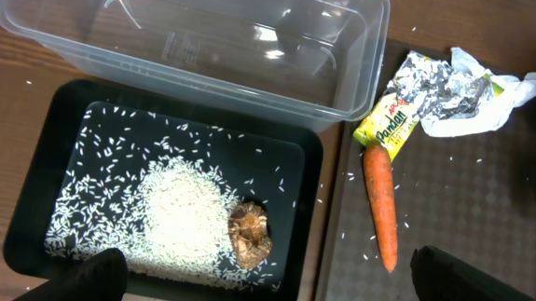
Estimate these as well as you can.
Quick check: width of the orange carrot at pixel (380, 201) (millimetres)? The orange carrot at pixel (380, 201) is roughly 24 mm across.
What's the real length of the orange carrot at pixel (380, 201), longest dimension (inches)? The estimate for the length of the orange carrot at pixel (380, 201) is 5.3 in.
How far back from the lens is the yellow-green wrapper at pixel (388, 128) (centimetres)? From the lens, the yellow-green wrapper at pixel (388, 128) is about 34.5 cm away.
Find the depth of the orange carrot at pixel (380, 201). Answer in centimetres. The range from the camera to the orange carrot at pixel (380, 201) is 32.0 cm.
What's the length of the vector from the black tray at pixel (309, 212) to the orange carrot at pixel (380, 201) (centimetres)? In the real scene, the black tray at pixel (309, 212) and the orange carrot at pixel (380, 201) are separated by 7.8 cm, point to point.
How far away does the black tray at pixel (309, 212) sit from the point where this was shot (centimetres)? The estimated depth of the black tray at pixel (309, 212) from the camera is 31.0 cm.
